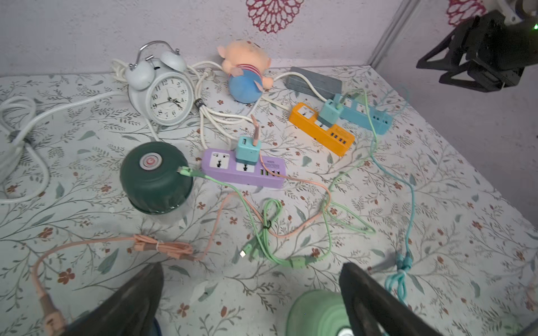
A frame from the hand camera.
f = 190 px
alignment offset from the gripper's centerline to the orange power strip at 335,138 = right by 18.2 centimeters and down by 5.2 centimeters
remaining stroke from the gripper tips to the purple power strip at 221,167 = 24.2 centimeters
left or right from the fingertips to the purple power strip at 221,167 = left
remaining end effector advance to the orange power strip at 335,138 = 35.0 centimeters
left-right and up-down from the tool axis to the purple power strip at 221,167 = left by 6.3 centimeters and down by 6.7 centimeters
